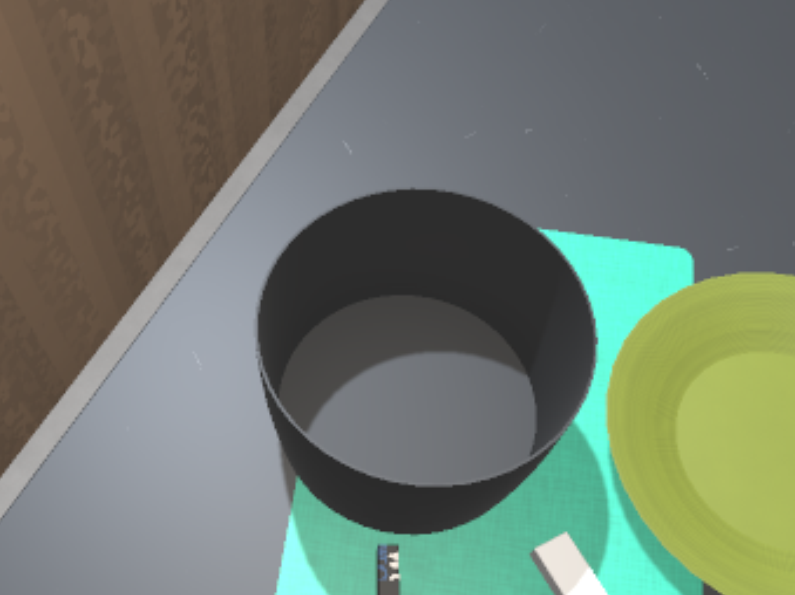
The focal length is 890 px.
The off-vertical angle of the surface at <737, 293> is 65°.
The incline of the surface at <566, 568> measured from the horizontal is 1°.
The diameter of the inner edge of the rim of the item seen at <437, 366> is 18.9cm.
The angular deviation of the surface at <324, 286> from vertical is 5°.
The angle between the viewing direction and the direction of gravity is 32°.
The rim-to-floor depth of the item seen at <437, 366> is 11.1cm.
